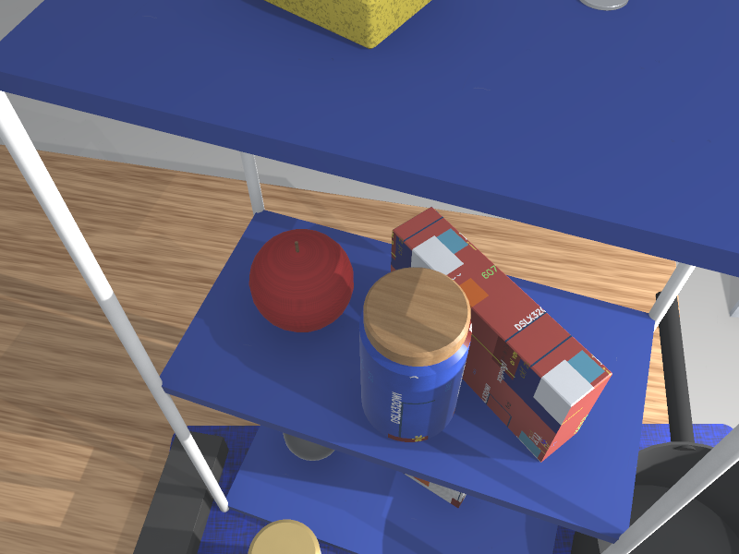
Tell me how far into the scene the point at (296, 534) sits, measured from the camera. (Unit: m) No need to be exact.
Looks like 0.63m.
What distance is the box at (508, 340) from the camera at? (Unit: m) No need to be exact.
Somewhere near 0.43m.
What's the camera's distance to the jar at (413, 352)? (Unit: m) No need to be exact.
Looks like 0.39m.
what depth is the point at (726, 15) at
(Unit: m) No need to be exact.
Estimated at 0.30m.
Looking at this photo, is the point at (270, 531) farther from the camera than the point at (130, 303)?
no
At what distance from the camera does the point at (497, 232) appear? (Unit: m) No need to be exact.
It's roughly 0.99m from the lens.
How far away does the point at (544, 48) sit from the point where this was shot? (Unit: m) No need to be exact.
About 0.29m.
